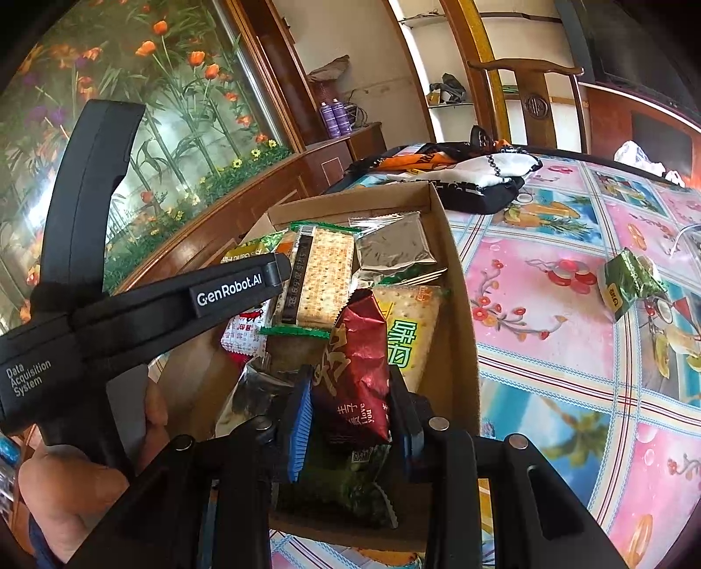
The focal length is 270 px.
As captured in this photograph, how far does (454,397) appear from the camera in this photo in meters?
0.124

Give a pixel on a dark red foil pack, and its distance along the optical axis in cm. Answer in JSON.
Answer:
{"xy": [357, 377], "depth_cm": 9.3}

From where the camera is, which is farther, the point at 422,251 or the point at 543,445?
the point at 422,251

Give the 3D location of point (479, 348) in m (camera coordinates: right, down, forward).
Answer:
(0.082, 0.028, 0.150)

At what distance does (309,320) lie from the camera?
16.8 cm

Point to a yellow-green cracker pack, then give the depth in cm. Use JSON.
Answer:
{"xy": [407, 333], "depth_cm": 14.6}

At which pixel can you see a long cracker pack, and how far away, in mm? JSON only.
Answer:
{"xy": [322, 276], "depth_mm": 187}

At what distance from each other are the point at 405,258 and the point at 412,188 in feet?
0.386

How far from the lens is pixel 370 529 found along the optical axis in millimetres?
90

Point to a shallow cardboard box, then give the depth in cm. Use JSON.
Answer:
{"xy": [455, 307], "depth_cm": 14.9}

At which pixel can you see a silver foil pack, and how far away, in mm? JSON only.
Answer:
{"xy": [394, 245], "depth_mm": 204}

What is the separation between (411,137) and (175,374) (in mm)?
1666

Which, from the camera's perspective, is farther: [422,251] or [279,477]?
[422,251]

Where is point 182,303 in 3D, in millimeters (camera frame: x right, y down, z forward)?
(-47, 0, 67)

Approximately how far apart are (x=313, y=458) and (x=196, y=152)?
118.3 centimetres

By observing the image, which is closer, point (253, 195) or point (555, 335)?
point (555, 335)

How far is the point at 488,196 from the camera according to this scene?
0.245 meters

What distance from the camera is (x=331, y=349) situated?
0.348 feet

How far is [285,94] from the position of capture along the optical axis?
117.0 centimetres

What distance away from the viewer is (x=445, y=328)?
14.8cm

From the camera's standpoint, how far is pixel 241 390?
146mm

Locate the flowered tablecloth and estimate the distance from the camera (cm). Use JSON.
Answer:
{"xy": [547, 350], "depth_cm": 12.8}

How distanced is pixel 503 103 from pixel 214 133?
4.475ft
